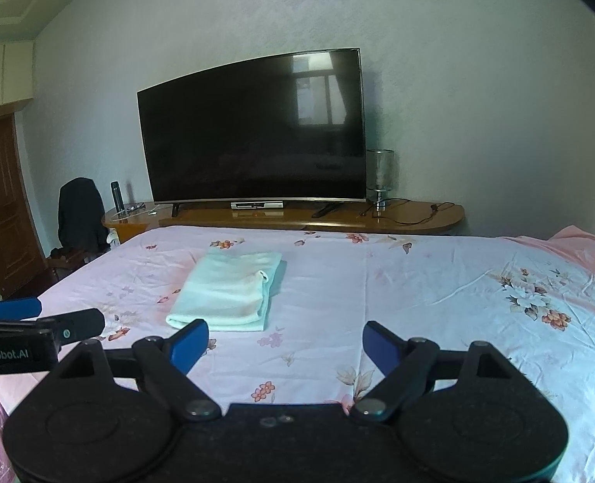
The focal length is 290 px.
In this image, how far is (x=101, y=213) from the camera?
6.261 ft

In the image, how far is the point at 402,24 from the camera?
1.037 metres

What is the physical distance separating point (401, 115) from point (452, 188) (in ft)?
1.440

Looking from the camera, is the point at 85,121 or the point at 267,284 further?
the point at 85,121

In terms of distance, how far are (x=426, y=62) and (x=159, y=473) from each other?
5.012 feet

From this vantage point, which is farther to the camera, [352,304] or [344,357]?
[352,304]

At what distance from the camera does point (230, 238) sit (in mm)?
842

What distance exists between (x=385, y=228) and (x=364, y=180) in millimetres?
236

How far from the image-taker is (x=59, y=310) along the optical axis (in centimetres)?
49.4

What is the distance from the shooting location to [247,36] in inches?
48.49

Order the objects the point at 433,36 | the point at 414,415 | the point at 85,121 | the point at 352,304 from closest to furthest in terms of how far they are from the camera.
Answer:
the point at 414,415 → the point at 352,304 → the point at 433,36 → the point at 85,121

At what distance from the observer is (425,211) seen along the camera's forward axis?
1.217 meters

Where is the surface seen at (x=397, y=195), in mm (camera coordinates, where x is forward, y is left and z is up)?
(1379, -501, 232)

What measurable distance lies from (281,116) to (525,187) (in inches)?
50.34

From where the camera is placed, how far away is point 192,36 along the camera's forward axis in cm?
128.0

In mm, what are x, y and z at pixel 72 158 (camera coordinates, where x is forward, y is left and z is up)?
(1843, 1903, 748)

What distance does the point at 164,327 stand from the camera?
0.474m

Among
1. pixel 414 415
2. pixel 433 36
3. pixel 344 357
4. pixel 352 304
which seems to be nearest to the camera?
pixel 414 415

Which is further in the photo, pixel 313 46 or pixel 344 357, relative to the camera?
pixel 313 46

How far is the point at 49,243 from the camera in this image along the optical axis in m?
2.369

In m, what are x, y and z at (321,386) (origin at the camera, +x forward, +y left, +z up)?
(0.351, -0.033, -0.192)

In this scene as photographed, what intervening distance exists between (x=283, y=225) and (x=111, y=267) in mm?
698

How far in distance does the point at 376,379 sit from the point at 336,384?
5.8 cm
